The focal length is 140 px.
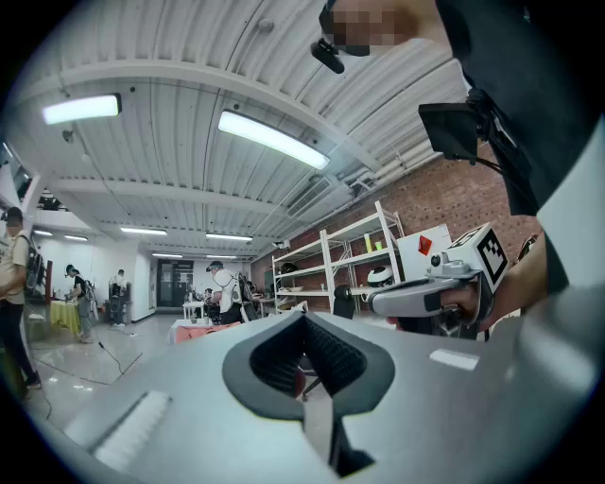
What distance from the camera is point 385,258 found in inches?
81.18

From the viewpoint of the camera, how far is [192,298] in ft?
14.03

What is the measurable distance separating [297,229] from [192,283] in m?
5.60

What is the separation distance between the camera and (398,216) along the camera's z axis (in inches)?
77.42

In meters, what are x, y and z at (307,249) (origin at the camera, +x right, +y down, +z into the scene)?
(0.099, 0.131, 2.818)

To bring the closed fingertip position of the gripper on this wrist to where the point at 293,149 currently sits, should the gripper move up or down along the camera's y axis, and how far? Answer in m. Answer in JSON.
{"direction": "up", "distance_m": 1.037}

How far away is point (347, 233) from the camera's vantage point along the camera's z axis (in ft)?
6.84

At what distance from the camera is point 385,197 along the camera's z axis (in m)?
2.16

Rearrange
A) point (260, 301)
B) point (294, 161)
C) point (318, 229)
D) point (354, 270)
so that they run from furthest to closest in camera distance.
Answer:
point (260, 301)
point (318, 229)
point (354, 270)
point (294, 161)

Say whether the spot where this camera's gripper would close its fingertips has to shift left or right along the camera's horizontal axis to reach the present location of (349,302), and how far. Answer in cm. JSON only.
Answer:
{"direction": "right", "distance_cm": 51.1}

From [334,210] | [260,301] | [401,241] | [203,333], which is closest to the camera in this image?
[203,333]

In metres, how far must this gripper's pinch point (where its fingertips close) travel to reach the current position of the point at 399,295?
0.10

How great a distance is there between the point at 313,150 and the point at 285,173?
3.074 feet

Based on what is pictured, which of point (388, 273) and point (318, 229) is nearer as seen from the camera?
point (388, 273)

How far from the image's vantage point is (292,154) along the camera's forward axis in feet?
4.65

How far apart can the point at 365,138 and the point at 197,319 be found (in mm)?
3870

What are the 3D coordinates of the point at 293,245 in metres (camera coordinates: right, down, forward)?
(-0.284, 0.088, 4.402)

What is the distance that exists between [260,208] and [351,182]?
183.3cm

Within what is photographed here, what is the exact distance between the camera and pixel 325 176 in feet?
6.90

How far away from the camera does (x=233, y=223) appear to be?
12.340 ft

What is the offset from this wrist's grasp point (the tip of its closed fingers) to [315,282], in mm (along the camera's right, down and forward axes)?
(296, 911, 3279)

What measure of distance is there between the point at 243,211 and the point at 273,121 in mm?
2253

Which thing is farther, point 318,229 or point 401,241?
point 318,229

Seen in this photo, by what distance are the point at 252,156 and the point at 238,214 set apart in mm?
1833

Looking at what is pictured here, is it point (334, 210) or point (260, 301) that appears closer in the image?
point (334, 210)

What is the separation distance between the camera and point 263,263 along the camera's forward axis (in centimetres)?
636.2

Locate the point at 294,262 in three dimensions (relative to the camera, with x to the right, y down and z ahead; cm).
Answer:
(-24.0, 58.0, 413.7)
